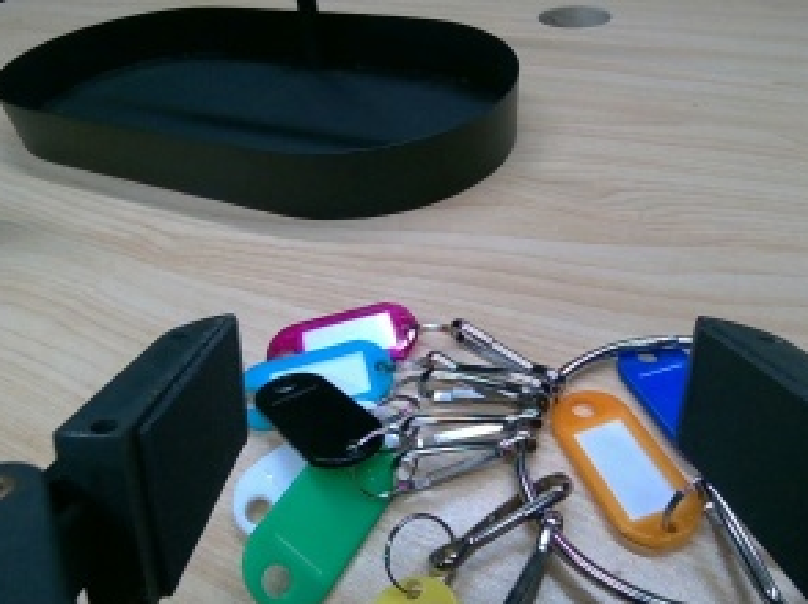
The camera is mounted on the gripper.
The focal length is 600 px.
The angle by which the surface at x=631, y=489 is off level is 1 degree.
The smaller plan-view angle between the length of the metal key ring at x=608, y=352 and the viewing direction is 77 degrees.
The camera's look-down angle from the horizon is 41 degrees.
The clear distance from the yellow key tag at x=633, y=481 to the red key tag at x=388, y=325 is 4.7 cm.
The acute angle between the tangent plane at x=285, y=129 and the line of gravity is 89 degrees.
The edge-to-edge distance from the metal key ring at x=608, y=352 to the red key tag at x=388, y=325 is 4.4 cm.
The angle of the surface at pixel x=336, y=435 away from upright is 76 degrees.
